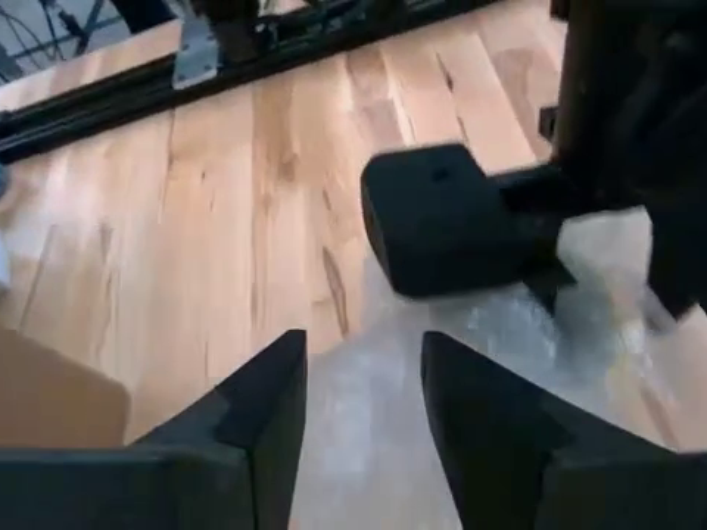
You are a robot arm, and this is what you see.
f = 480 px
Operator: Depth check: which is nearer the camera, the wrap @ (358, 427) or the spot at pixel (221, 172)? Format: JSON
Robot: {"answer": "wrap @ (358, 427)"}
Operator: need distance the wrap @ (358, 427) to the spot at pixel (324, 308)
In mm, please. No need to be exact. Format: JSON
Robot: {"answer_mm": 84}
Operator: How far does the spot at pixel (357, 477) sit from the spot at pixel (697, 236) in mm? No need to be exact. Format: JSON
Robot: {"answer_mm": 201}
Operator: What's the depth of the spot at pixel (6, 330) in this frame in mm? No need to be exact. Format: JSON
Robot: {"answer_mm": 236}
